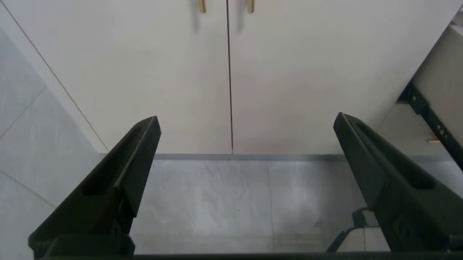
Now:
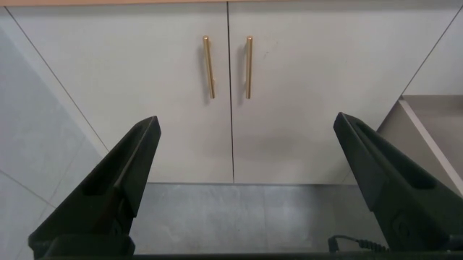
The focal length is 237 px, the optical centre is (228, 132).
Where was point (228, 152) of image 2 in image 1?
[225, 107]
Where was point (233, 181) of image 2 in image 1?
[232, 152]
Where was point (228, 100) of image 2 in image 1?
[221, 22]
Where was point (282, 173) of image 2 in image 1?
[290, 139]
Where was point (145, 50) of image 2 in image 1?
out of view
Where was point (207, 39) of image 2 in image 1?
out of view
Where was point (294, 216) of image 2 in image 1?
[305, 193]
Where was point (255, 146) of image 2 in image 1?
[258, 98]
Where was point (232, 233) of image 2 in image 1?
[231, 213]
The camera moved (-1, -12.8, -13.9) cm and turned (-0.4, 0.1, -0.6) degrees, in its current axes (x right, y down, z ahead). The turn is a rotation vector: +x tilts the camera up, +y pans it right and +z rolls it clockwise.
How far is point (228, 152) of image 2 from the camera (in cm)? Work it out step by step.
Same point in image 1: (225, 107)
Lens distortion: small
With the camera's turn undone = (225, 107) rotated by (0.4, -0.1, 0.6) degrees = (225, 105)
Disparity in y = 105 - 152 = -47 px
Pixels from centre = 105 - 132 = -27 px
Depth = (focal length * move down - pixels from centre * move ahead) / disparity = (237 * (-12.8) - (-27) * (-13.9)) / (-47) = (-3033.6 - 375.3) / (-47) = -3408.9 / (-47) = 72.5 cm
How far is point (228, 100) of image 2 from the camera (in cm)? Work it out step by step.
Same point in image 1: (221, 22)
Lens distortion: small
With the camera's turn undone = (221, 22) rotated by (0.4, -0.1, 0.6) degrees = (222, 20)
Disparity in y = 20 - 100 = -80 px
Pixels from centre = 20 - 132 = -112 px
Depth = (focal length * move down - pixels from centre * move ahead) / disparity = (237 * (-12.8) - (-112) * (-13.9)) / (-80) = (-3033.6 - 1556.8) / (-80) = -4590.4 / (-80) = 57.4 cm
